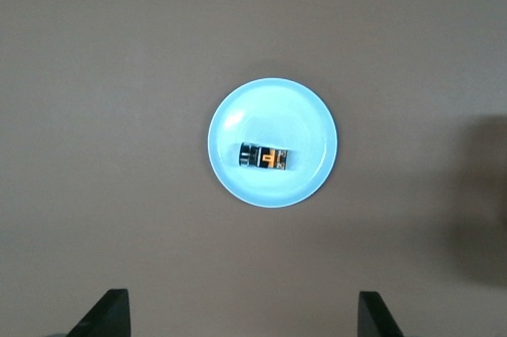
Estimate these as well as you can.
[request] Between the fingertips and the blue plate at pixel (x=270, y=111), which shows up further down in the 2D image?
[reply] The fingertips.
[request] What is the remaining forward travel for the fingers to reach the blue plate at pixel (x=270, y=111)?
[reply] ~41.5 cm.
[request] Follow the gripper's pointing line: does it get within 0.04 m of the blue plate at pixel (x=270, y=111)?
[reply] No.
